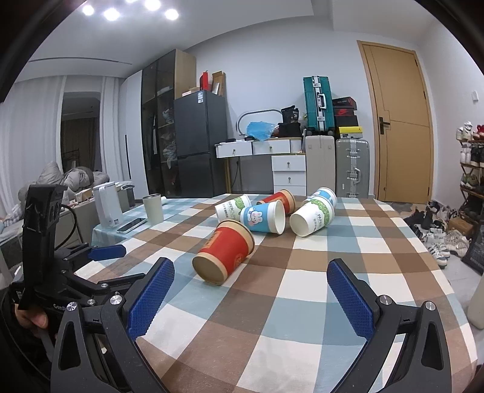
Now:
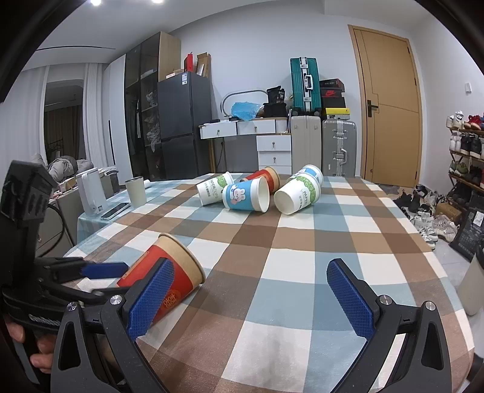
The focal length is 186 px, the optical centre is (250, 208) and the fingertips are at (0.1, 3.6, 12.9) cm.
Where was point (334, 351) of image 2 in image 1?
[343, 363]
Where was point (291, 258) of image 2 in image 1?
[305, 278]
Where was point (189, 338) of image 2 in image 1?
[207, 350]
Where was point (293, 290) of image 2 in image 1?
[306, 309]
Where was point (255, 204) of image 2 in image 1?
[271, 226]
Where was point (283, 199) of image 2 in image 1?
[298, 222]
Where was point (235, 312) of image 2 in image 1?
[252, 327]
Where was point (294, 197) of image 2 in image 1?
[308, 220]
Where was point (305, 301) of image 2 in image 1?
[317, 318]
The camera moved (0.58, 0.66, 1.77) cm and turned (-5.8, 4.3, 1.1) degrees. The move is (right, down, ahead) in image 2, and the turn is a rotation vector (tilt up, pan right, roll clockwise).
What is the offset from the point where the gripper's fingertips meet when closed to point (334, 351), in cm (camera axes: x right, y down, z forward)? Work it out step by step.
Match in image 1: (343, 363)
Lens distortion: too large to triangulate
Depth by eye ~ 12.1 cm
Right of the camera ~ 7.8 cm
Down from the camera ~ 13.3 cm
From the fingertips = (right, down, depth) - fingertips = (7.8, 13.3, 12.1) - (0.1, 3.6, 12.9) = (7.7, 9.7, -0.8) cm
Between the fingers? no
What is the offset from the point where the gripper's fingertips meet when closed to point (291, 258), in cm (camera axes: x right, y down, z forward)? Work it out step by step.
Match in image 1: (305, 278)
Lens distortion: small
With the camera's turn undone = (305, 278) rotated by (5.8, -4.3, -1.1) degrees = (290, 255)
Parallax in y = 255 - 258 = -3 px, too small to triangulate
Depth by eye ~ 25.9 cm
Right of the camera ~ 6.0 cm
Down from the camera ~ 7.1 cm
From the fingertips = (right, down, depth) - fingertips = (6.0, 7.1, 25.9) - (0.1, 3.6, 12.9) = (5.9, 3.5, 13.0) cm
Between the fingers? no
